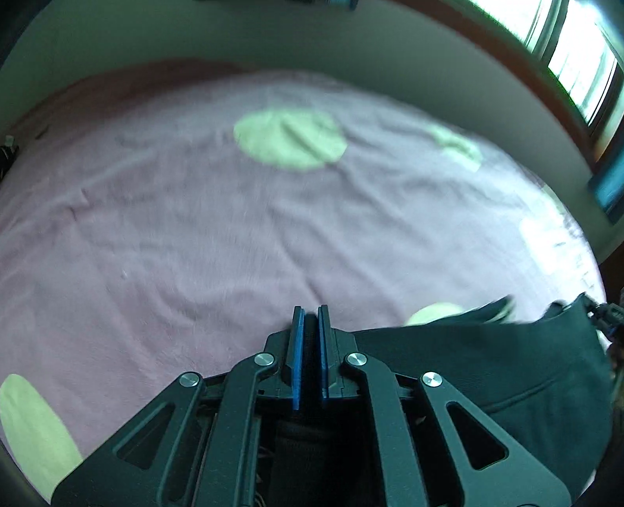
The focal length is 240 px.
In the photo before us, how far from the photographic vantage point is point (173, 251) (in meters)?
0.120

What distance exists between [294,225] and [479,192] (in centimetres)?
23.4

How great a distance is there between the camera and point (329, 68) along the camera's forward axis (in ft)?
1.195

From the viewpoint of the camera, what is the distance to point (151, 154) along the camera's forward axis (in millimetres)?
150

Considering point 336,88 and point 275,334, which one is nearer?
point 275,334

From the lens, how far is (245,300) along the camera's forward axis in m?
0.116

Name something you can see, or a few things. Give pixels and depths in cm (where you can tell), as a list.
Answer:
- pink bedspread [194,234]: 12.8 cm
- dark garment [488,364]

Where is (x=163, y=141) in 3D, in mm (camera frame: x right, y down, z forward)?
(-126, -95, 161)

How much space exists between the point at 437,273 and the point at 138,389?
0.631 ft

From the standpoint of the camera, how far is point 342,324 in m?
0.121

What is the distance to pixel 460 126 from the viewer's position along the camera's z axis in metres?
0.433

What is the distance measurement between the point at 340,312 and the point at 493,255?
6.73 inches

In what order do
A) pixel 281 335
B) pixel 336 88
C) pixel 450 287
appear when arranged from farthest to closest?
pixel 336 88
pixel 450 287
pixel 281 335

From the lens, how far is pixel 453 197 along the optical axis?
0.671ft

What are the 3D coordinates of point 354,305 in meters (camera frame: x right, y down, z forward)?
(0.023, 0.028, 0.128)

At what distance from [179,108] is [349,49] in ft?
1.130

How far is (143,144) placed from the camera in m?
0.154

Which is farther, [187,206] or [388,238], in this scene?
[388,238]
